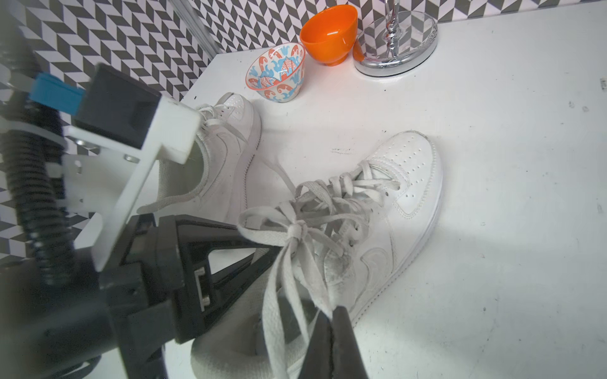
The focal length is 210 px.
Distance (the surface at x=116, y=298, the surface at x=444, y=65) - 17.8 in
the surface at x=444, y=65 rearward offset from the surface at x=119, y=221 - 9.0 in
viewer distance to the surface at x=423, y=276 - 8.4 in
